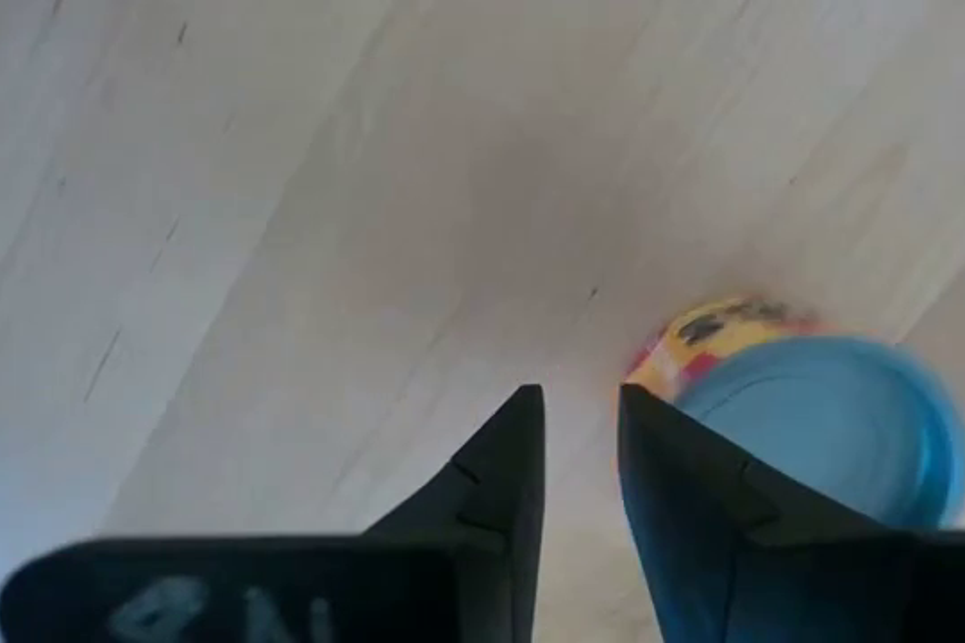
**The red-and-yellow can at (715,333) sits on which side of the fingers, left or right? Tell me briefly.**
Measured against the claw, the red-and-yellow can at (715,333) lies right.

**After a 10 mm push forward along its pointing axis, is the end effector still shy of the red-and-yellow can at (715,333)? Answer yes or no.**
Yes

